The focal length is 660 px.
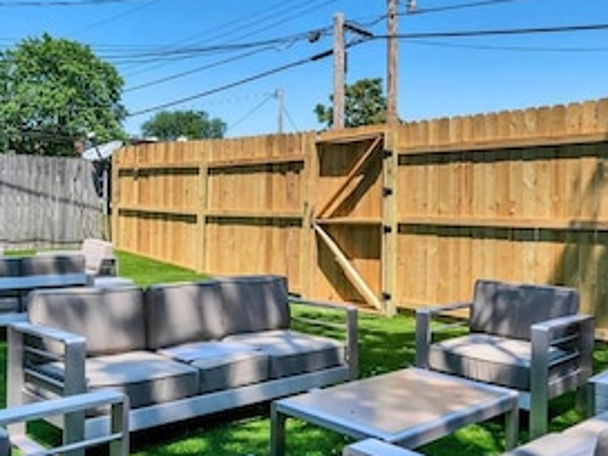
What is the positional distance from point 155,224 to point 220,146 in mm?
2445

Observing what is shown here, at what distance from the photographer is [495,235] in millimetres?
7124

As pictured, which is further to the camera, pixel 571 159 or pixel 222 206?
pixel 222 206

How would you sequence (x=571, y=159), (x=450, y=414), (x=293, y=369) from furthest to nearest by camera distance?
1. (x=571, y=159)
2. (x=293, y=369)
3. (x=450, y=414)

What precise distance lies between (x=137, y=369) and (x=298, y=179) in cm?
545

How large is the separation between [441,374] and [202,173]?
6.94 m

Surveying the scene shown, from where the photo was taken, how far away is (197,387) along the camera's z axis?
3.82m

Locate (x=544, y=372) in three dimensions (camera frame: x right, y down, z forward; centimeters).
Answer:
(134, 81, 381)

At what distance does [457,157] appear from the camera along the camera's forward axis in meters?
7.43

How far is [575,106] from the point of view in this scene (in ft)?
21.3

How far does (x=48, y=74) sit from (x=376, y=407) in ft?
101

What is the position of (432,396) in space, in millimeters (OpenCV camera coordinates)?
(651, 861, 3450)

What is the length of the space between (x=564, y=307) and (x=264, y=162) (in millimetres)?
5569

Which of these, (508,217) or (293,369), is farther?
(508,217)

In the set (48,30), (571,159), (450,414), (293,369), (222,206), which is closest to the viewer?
(450,414)

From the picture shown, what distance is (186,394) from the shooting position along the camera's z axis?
376cm

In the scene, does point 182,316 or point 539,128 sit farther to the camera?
point 539,128

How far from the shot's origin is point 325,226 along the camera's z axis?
864cm

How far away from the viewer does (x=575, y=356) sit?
4.38 m

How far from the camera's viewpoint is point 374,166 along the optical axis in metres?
8.21

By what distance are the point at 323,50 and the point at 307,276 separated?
243 inches

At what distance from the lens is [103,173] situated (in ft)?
44.0

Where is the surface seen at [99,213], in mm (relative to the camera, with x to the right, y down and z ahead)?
(-4260, -313, 13499)
